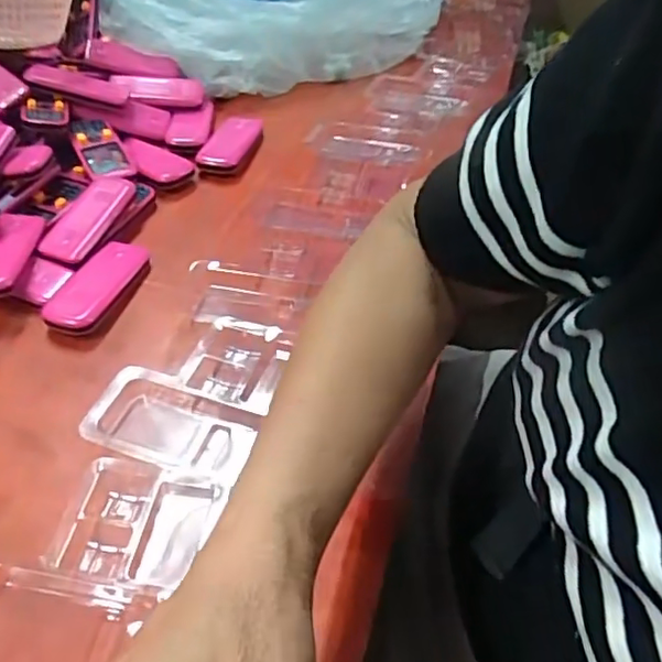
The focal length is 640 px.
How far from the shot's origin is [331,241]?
1.763 feet

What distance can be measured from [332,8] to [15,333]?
50.3 cm

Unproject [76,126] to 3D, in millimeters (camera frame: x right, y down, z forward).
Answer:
(-253, -204, 603)

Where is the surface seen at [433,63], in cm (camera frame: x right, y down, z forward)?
(11.5, -31.2, 76.2)

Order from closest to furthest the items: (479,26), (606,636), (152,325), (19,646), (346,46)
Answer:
(606,636) < (19,646) < (152,325) < (346,46) < (479,26)

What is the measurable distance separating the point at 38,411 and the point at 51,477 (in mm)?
56

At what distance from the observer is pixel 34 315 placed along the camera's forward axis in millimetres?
469

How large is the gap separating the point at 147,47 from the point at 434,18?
13.69 inches

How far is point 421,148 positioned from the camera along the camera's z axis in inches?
25.84

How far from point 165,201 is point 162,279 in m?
0.108

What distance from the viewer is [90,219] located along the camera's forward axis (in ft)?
1.679

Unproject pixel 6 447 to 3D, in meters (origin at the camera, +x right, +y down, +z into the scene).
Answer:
(-0.210, 0.075, 0.391)

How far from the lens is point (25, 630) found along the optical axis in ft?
1.036

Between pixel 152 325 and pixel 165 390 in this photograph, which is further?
pixel 152 325

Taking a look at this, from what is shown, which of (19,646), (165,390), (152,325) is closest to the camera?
(19,646)

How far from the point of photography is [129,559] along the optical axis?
34.5 centimetres

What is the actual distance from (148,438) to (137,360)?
0.254 feet

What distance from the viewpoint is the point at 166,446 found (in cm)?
39.6

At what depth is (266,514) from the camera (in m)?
0.220

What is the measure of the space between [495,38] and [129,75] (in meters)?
0.454

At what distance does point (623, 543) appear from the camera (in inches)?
9.80

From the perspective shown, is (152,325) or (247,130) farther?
(247,130)

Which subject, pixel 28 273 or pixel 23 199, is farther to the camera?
pixel 23 199
